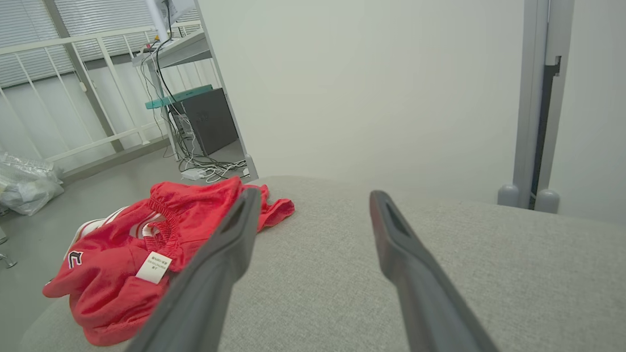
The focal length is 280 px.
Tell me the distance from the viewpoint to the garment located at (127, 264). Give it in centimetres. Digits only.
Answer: 30.7
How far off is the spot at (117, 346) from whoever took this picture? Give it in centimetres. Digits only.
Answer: 27.5
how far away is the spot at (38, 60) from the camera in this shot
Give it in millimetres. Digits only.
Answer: 2170
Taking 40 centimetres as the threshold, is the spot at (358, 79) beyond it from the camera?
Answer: yes
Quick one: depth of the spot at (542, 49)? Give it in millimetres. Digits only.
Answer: 466
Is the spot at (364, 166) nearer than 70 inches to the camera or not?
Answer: yes
